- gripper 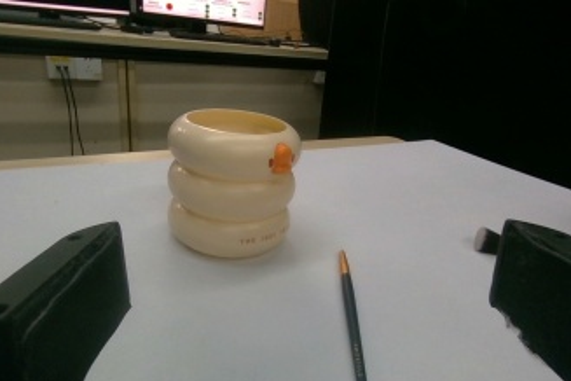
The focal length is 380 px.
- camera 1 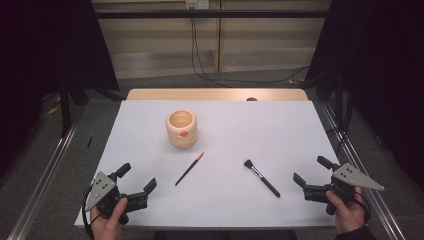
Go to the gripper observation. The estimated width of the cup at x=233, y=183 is 96 millimeters.
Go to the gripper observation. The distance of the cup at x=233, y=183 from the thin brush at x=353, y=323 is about 125 millimeters.
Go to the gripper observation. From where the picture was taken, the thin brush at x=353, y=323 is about 242 millimeters away.
